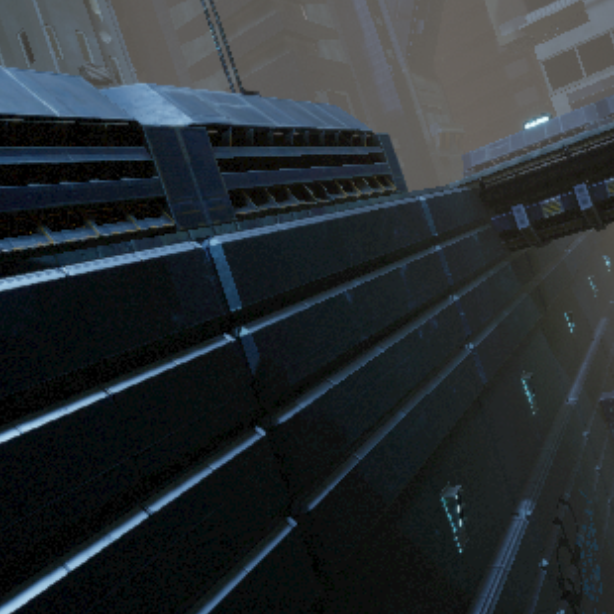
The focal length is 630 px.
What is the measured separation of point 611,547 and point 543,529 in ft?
16.2

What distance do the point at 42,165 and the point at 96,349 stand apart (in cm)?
179

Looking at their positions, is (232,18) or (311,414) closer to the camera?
(311,414)

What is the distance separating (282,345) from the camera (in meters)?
6.74

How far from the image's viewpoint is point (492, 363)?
39.4 feet

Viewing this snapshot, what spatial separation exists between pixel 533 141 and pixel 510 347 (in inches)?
668

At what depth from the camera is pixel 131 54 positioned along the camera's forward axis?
4442 cm

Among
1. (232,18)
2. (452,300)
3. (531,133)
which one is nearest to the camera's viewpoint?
(452,300)

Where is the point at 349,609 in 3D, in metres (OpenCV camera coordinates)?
(0.45, 3.20, 6.94)

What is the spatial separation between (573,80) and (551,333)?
128 ft

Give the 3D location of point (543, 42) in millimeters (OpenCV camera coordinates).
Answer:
(20095, -22502, 52472)

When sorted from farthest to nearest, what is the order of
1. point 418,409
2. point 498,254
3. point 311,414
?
point 498,254, point 418,409, point 311,414

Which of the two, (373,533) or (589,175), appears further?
(589,175)

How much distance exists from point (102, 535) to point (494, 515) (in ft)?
26.0

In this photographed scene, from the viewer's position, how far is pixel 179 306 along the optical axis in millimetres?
5629

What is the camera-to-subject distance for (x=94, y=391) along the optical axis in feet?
15.7

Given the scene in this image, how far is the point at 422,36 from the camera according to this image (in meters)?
50.8

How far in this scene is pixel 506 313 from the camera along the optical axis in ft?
44.7

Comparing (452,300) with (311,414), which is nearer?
(311,414)

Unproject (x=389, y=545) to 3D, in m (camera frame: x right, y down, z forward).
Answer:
(1.00, 2.88, 7.88)

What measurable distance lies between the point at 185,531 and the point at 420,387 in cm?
520

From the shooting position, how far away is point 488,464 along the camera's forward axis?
11124 millimetres

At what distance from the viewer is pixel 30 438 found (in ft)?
13.9
